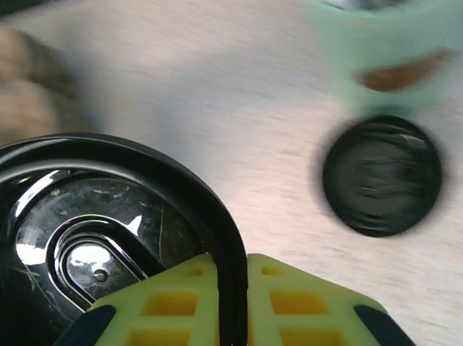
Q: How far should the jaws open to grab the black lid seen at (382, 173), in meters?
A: 0.085 m
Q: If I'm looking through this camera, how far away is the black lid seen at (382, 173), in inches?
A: 9.8 in
